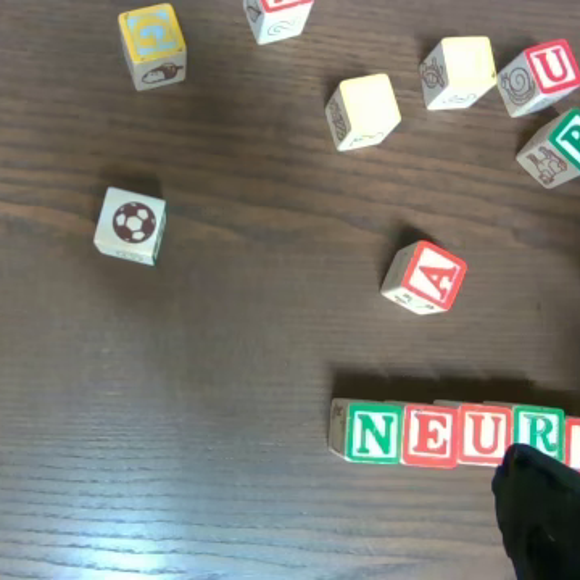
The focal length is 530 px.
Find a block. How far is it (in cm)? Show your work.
Pixel: (149, 26)
Edge pixels: (124, 54), (183, 39)
Span in pixels = √((183 − 124)² + (54 − 39)²) = 61 px
Actual span ≈ 3.3 cm
Depth = focal length × actual span ÷ span in pixels = 530 × 3.3 ÷ 61 = 28.7 cm
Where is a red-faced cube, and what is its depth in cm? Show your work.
Pixel: (421, 284)
Edge pixels: (409, 310), (440, 248)
Span in pixels = √((440 − 409)² + (310 − 248)²) = 69 px
Actual span ≈ 3.9 cm
Depth = focal length × actual span ÷ span in pixels = 530 × 3.9 ÷ 69 = 30.0 cm
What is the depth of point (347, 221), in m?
0.31
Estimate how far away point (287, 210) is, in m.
0.31
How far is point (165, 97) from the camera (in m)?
0.31
